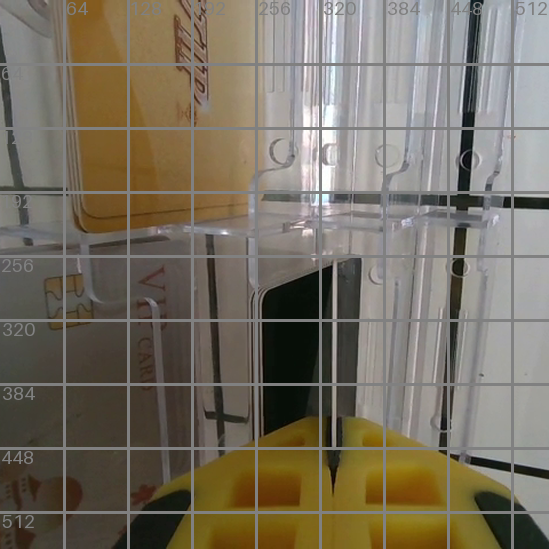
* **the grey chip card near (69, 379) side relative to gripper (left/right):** left
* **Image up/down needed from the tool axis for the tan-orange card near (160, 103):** up
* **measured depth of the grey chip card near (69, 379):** 3.8 inches
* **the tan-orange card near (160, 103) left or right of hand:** left
